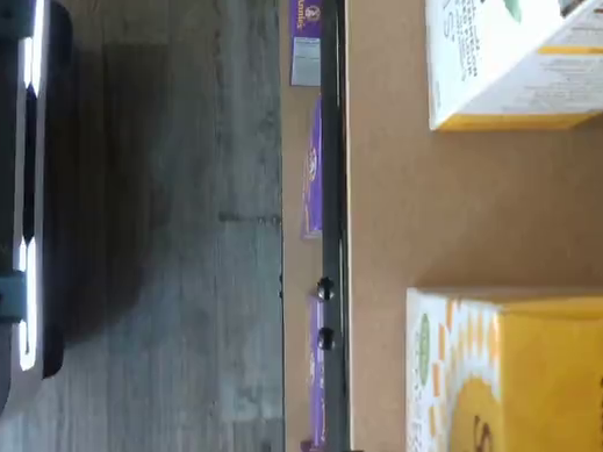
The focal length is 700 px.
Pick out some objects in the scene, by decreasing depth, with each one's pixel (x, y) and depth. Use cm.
- purple box: [313, 199], 73.6 cm
- purple box: [316, 387], 70.1 cm

